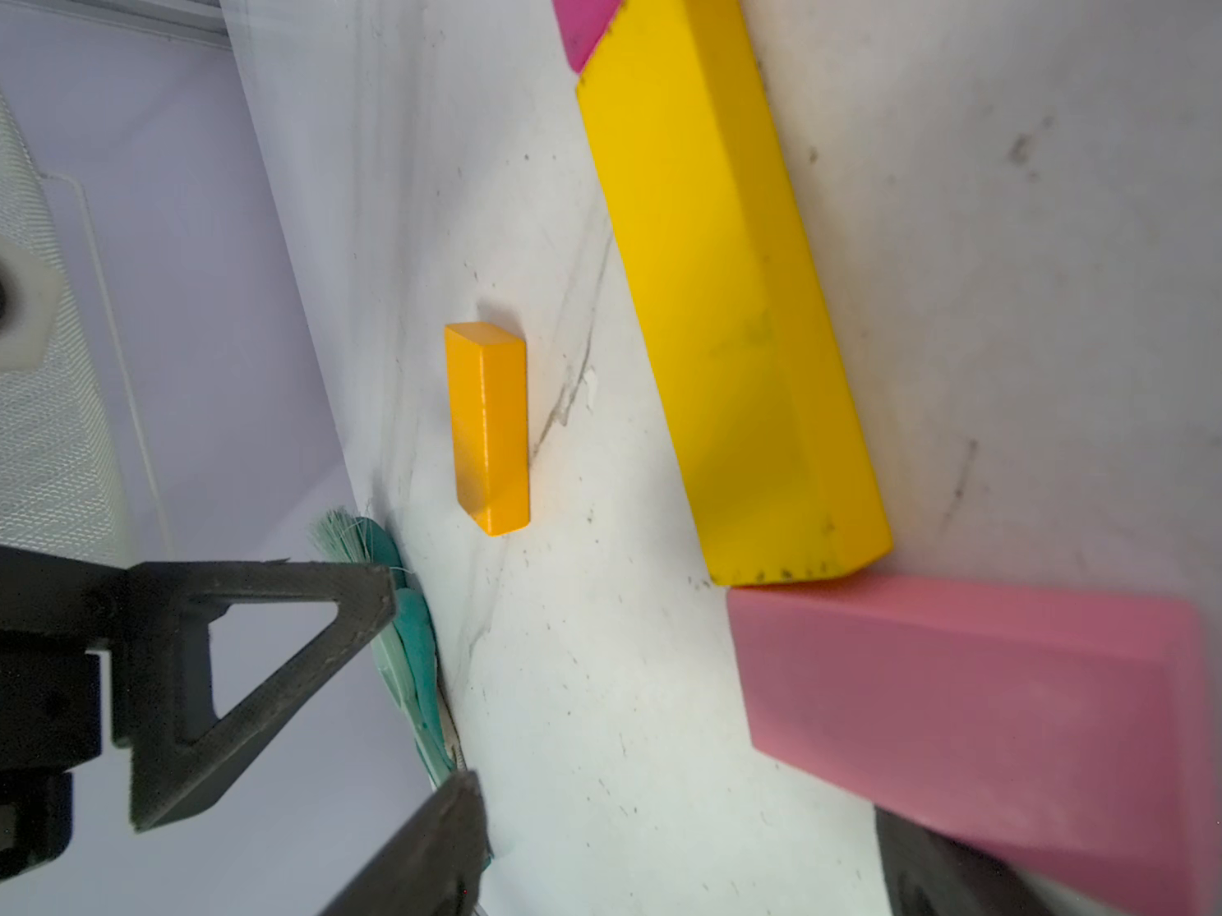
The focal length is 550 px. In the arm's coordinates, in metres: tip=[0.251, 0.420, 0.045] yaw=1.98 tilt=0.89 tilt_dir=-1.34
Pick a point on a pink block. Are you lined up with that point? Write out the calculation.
Pink block: at (973, 734)
Going straight down, the gripper lands at: (747, 750)
Gap right in the picture: about 0.037 m
Gap up in the picture: about 0.028 m
Picture right, in the arm's axes = (cos(yaw), sin(yaw)) = (cos(1.98), sin(1.98)) = (-0.398, 0.917)
Picture up, in the arm's axes = (-sin(yaw), cos(yaw)) = (-0.917, -0.398)
Move = gap right * picture right + gap up * picture up = 0.037 * (-0.398, 0.917) + 0.028 * (-0.917, -0.398) = (-0.040, 0.023) m
Target = tip + move = (0.251, 0.420) + (-0.040, 0.023) = (0.211, 0.443) m
Distance to move = sqrt((-0.040)^2 + 0.023^2) = 0.046 m
Lined up (within 0.02 m)? 0.046 >= 0.02, so no
